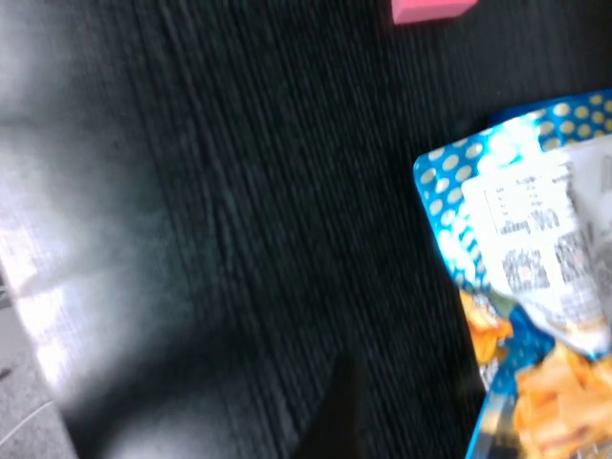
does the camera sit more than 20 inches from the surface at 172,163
nope
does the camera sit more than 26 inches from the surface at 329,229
nope
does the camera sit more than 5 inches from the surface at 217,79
yep
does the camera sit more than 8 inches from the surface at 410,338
yep
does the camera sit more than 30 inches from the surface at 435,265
nope
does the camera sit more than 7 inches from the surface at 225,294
yep
